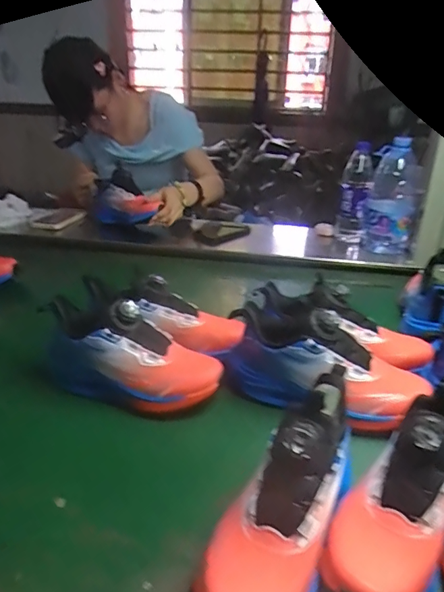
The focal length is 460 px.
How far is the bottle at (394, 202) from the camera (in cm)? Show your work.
Edges: (402, 136), (380, 254)
True size across the line of sight ≈ 27.0 cm
Apparent size = √((402 − 380)² + (254 − 136)²) = 120 px
Depth = focal length × true size ÷ apparent size = 460 × 27.0 ÷ 120 = 103.5 cm
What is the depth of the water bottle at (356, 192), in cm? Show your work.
Edges: (365, 141), (344, 242)
True size across the line of sight ≈ 24.4 cm
Apparent size = √((365 − 344)² + (242 − 141)²) = 103 px
Depth = focal length × true size ÷ apparent size = 460 × 24.4 ÷ 103 = 109.0 cm
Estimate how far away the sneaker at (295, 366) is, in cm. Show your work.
Edges: (242, 338), (430, 395)
True size across the line of sight ≈ 23.6 cm
Apparent size = √((430 − 242)² + (395 − 338)²) = 196 px
Depth = focal length × true size ÷ apparent size = 460 × 23.6 ÷ 196 = 55.4 cm
